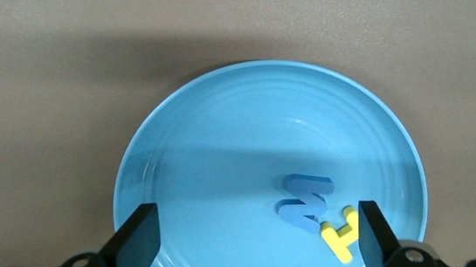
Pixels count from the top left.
Before approaching the blue plate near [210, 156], the arm must first move three centimetres left and zero centimetres up.
Relative to the gripper, the yellow h-like letter is on the right.
The blue plate lies at roughly twenty-two centimetres from the camera.
Relative to where the jaws point in the wrist view, the yellow h-like letter is five centimetres down.
To be level with the yellow h-like letter, the gripper must still advance six centimetres.
